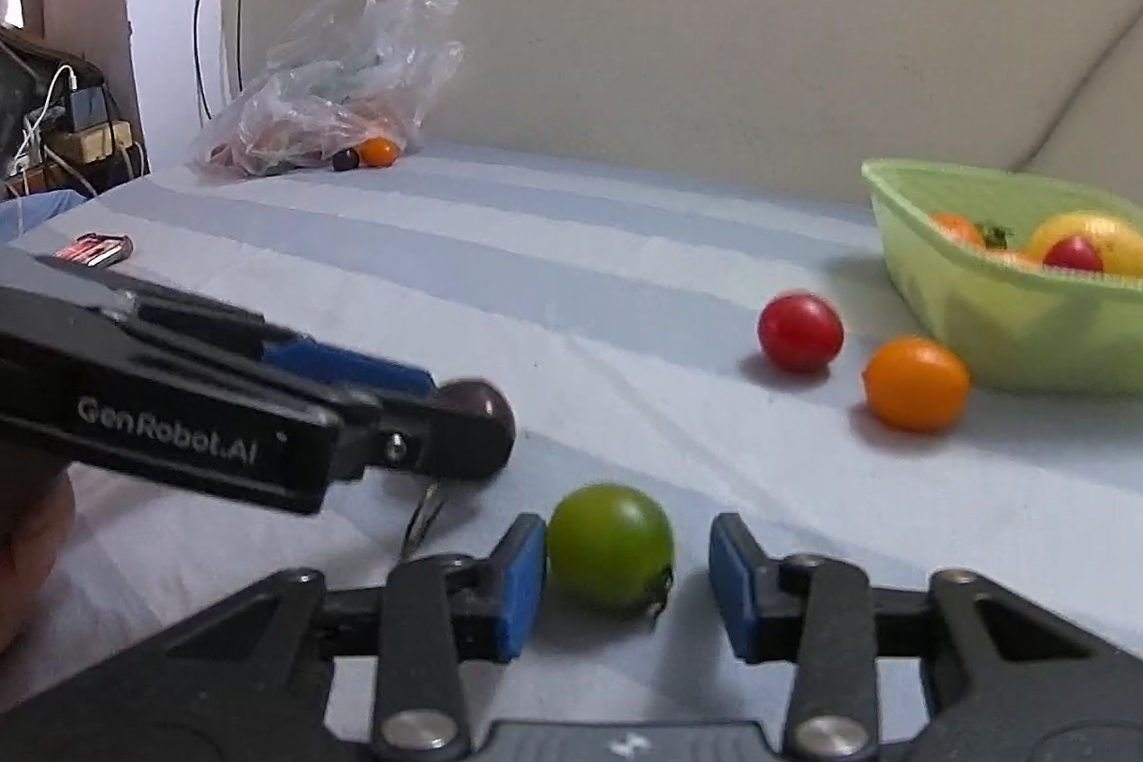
Operator: Camera directions only: what left/right, up/down and forward/back move takes the orange fruit at [914, 378] to the red fruit at [1075, 252]? Give it in metres.
Robot: right: 0.066; up: 0.043; forward: 0.001
Operator: Hey, quick question: would the small round red tomato at [799, 332] be too wide for the gripper if the fingers open to 0.01 metres?
Robot: Yes.
Operator: To place the red fruit at [1075, 252] at the small round red tomato at [799, 332], which direction across the image would it travel, left or right?
Robot: left
Operator: Camera stays still; the green basket at [1023, 328] moves. Right or left to be horizontally centred?
Robot: left
